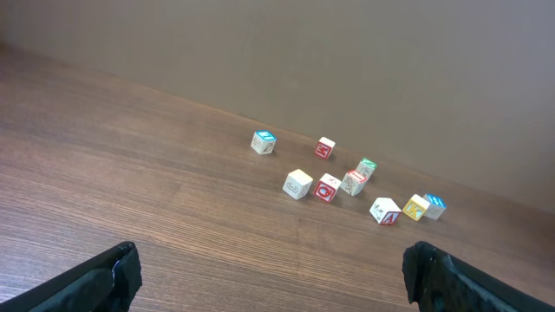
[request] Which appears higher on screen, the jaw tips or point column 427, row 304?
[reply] The jaw tips are higher in the image.
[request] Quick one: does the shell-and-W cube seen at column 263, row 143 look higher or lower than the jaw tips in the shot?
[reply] The shell-and-W cube seen at column 263, row 143 is higher in the shot.
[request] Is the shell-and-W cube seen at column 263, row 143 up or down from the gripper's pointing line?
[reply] For pointing at the shell-and-W cube seen at column 263, row 143, the required vertical shift in the tool frame is down.
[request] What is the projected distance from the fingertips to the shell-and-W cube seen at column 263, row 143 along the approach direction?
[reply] Moving straight along its axis, the tool tip reaches the level of the shell-and-W cube seen at column 263, row 143 after 386 mm.
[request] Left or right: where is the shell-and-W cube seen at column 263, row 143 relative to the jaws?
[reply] The lateral correction needed for the shell-and-W cube seen at column 263, row 143 is to the left.
